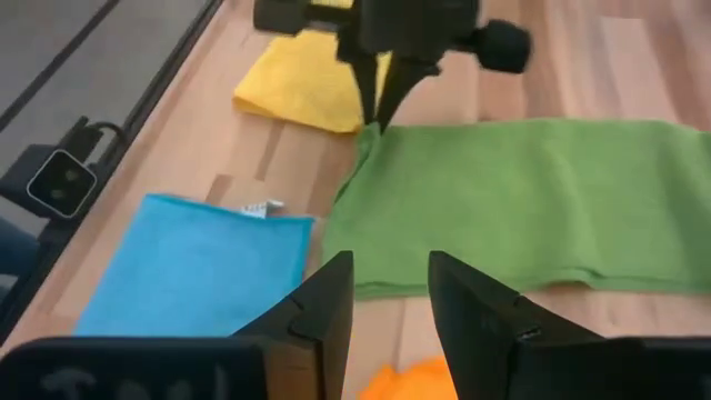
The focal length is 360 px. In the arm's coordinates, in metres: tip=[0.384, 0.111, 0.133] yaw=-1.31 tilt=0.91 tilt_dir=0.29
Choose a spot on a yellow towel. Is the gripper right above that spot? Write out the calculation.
Yellow towel: pixel (297, 88)
Spot straight below the gripper: (379, 347)
Error right in the picture ≈ -0.073 m
Error up in the picture ≈ 0.239 m
Picture right, in the arm's axes = (cos(yaw), sin(yaw)) = (cos(-1.31), sin(-1.31)) = (0.258, -0.966)
Picture up, in the arm's axes = (-sin(yaw), cos(yaw)) = (0.966, 0.258)
Move = error right × picture right + error up × picture up = -0.073 × (0.258, -0.966) + 0.239 × (0.966, 0.258) = (0.212, 0.132) m
Target = tip + move = (0.384, 0.111) + (0.212, 0.132) = (0.596, 0.243) m
Distance to move = √(0.212² + 0.132²) = 0.250 m
Lined up (within 0.02 m)? 0.250 ≥ 0.02, so no
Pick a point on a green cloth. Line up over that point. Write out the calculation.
Green cloth: pixel (559, 200)
Spot straight below the gripper: (379, 347)
Error right in the picture ≈ 0.144 m
Error up in the picture ≈ 0.106 m
Picture right, in the arm's axes = (cos(yaw), sin(yaw)) = (cos(-1.31), sin(-1.31)) = (0.258, -0.966)
Picture up, in the arm's axes = (-sin(yaw), cos(yaw)) = (0.966, 0.258)
Move = error right × picture right + error up × picture up = 0.144 × (0.258, -0.966) + 0.106 × (0.966, 0.258) = (0.140, -0.112) m
Target = tip + move = (0.384, 0.111) + (0.140, -0.112) = (0.524, -0.001) m
Distance to move = √(0.140² + (-0.112)²) = 0.179 m
Lined up already (within 0.02 m)? 0.179 ≥ 0.02, so no
